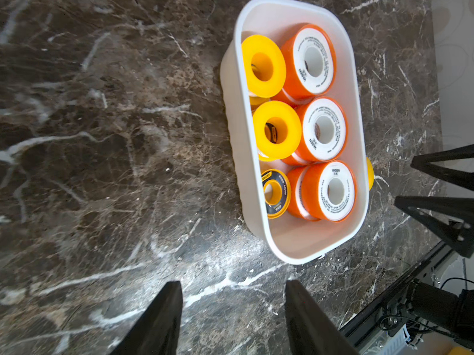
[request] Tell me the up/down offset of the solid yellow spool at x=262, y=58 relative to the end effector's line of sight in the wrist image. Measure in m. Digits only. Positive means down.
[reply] -0.098
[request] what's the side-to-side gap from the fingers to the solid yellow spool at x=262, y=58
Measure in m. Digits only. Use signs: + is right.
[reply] +0.033
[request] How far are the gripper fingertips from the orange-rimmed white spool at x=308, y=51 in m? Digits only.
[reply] 0.248
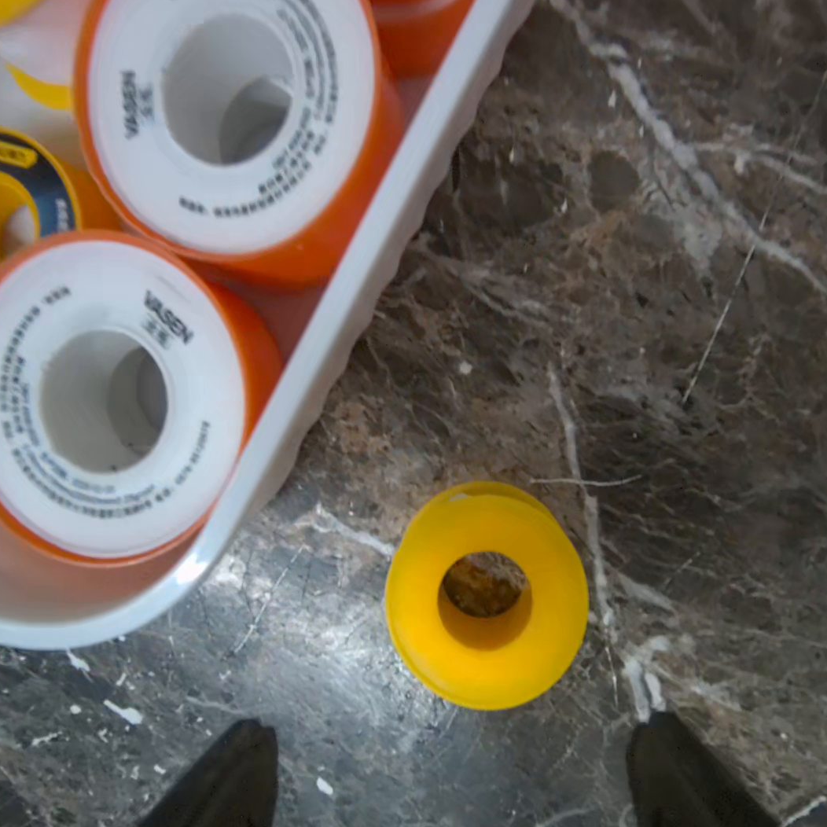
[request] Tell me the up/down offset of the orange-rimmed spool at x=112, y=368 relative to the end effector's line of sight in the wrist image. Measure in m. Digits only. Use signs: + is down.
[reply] -0.045
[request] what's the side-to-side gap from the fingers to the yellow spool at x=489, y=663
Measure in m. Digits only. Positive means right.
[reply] +0.009
